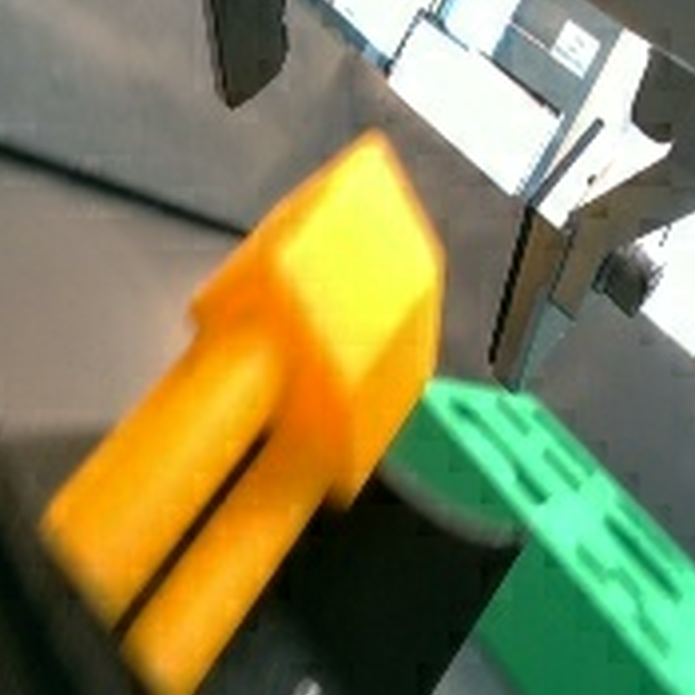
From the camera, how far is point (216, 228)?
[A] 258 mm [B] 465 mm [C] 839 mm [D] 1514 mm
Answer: B
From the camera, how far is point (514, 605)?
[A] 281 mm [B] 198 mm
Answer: A
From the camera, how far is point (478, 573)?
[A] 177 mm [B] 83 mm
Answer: A
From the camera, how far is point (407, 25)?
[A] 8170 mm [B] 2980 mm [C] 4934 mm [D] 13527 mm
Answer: B
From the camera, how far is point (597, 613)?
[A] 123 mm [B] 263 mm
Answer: B
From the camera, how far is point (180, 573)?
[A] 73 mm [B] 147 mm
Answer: B
